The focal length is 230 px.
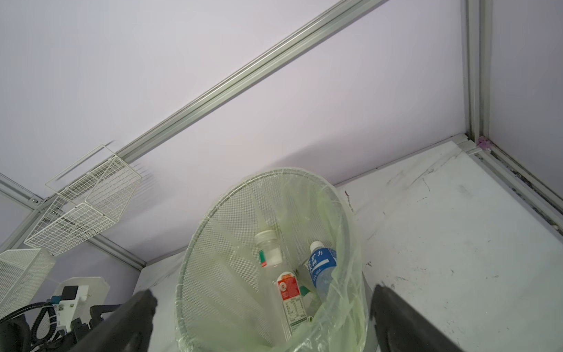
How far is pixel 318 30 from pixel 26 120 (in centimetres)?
69.5

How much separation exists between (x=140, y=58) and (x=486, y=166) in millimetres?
764

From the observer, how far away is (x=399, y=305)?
8.4cm

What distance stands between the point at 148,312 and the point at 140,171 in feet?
2.083

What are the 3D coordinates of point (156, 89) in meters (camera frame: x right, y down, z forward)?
(-0.276, -0.178, 0.479)

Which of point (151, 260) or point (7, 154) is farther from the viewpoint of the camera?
point (151, 260)

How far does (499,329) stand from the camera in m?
0.380

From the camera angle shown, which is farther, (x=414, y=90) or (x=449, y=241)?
(x=414, y=90)

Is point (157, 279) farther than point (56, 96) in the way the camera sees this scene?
Yes

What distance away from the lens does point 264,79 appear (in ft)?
1.612

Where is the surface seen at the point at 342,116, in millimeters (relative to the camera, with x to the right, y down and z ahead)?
(145, -135, 571)

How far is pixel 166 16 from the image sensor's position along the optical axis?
40.1 centimetres

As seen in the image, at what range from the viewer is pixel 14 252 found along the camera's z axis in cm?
52.5

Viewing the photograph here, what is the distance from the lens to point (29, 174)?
594 mm

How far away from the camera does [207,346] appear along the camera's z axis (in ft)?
0.894

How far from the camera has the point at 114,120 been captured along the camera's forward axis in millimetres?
516

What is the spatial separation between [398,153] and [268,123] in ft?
1.188

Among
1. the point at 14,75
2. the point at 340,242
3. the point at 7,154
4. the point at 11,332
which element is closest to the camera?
the point at 340,242

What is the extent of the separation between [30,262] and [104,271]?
0.311 meters

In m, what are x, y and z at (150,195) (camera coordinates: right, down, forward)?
(-0.408, 0.056, 0.682)

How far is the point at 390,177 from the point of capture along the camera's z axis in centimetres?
62.2

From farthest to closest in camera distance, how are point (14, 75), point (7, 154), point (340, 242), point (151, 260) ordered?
point (151, 260) → point (7, 154) → point (14, 75) → point (340, 242)

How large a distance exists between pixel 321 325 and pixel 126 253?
92.6 cm
